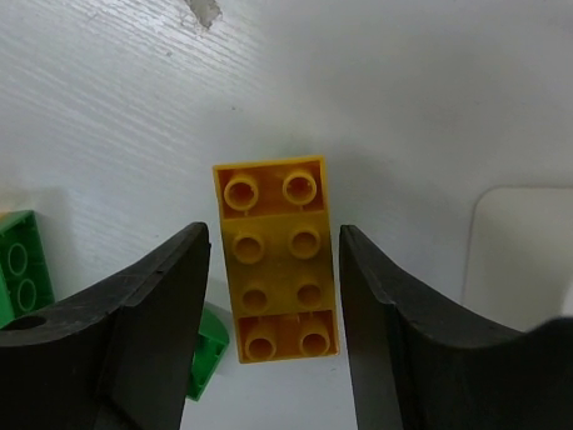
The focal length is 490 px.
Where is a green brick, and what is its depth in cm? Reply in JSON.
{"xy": [210, 350], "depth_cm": 20.1}
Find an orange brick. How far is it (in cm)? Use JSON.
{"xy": [279, 260], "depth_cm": 13.6}
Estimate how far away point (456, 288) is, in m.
0.22
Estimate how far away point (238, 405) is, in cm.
23.1
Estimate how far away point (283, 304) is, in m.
0.14
